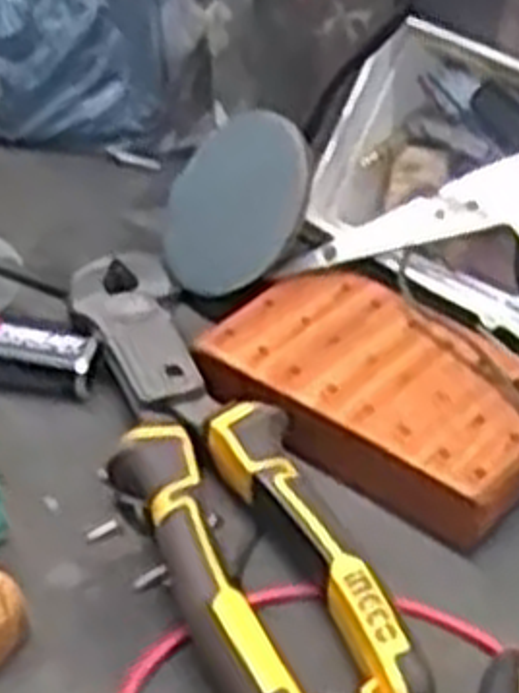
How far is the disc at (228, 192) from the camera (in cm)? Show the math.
Opposite edges: (285, 117), (187, 293)
Actual size ≈ 7.6 cm
Size in the image = sqrt((285 - 187)^2 + (293 - 117)^2) = 201 px
Focal length ≈ 1460 px
Distance = focal length * actual size / size in the image = 1460 * 7.6 / 201 = 55.2 cm
